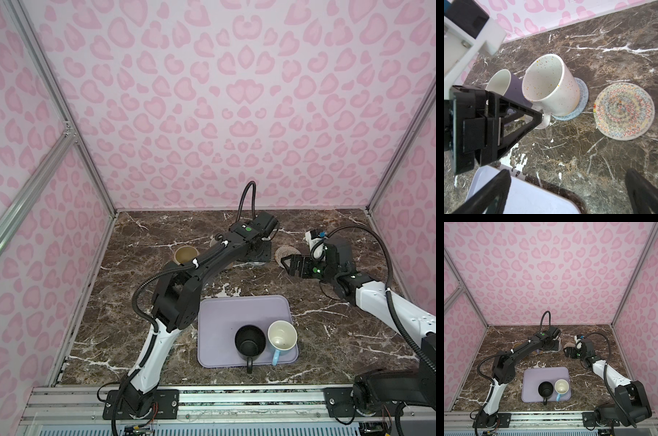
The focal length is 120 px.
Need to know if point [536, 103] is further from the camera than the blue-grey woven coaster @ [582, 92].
No
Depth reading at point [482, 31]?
5.0 inches
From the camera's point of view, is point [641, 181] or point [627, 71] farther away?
Point [627, 71]
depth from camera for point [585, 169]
8.5 inches
